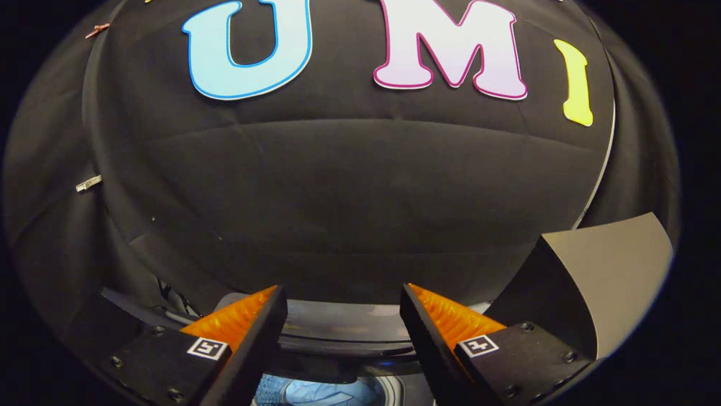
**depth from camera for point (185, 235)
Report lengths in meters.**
0.548 m

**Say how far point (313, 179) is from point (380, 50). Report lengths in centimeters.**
31.8 cm

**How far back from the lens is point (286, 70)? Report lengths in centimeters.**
34.8 cm

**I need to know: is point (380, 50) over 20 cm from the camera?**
yep

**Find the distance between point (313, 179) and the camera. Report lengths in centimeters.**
46.0 cm

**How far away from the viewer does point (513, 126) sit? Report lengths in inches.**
16.1 in

